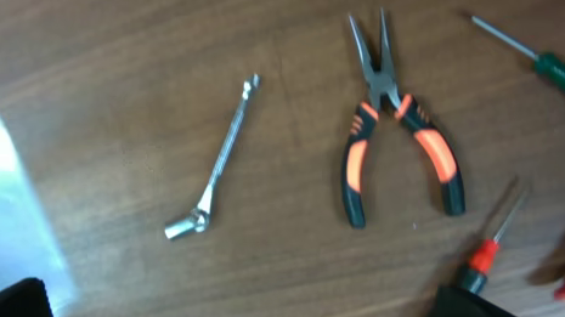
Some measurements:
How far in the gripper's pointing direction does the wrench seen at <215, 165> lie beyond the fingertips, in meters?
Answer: 0.210 m
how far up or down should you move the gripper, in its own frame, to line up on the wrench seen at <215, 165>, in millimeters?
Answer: 66 mm down
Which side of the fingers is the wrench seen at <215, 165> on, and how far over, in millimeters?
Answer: 20 mm left
